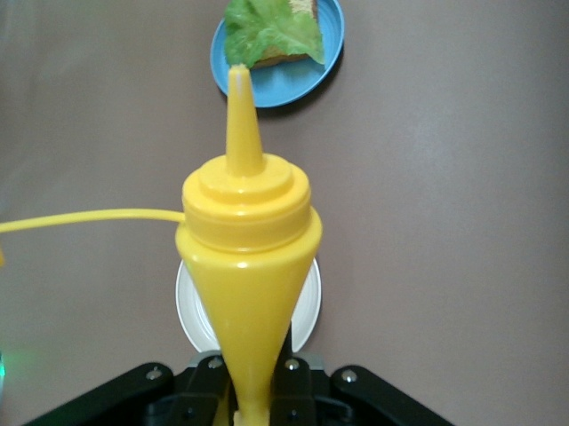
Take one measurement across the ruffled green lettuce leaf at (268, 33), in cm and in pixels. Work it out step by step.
True span ≈ 13.0 cm
Opposite edges: (227, 33), (320, 33)
Span in the image = 320 − 227 = 93 px
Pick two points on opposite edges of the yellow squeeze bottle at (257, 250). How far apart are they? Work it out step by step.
True span ≈ 3.7 cm
Opposite edges: (177, 228), (309, 265)
Span in the image = √((309 − 177)² + (265 − 228)²) = 137 px
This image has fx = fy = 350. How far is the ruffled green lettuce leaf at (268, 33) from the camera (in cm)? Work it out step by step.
Distance = focal length × true span ÷ span in the image = 350 × 13.0 ÷ 93 = 48.9 cm
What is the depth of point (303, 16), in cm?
44.5
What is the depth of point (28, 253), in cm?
58.8
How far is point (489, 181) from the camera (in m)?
0.384
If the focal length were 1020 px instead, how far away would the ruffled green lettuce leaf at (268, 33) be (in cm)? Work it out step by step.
Distance = focal length × true span ÷ span in the image = 1020 × 13.0 ÷ 93 = 142.6 cm
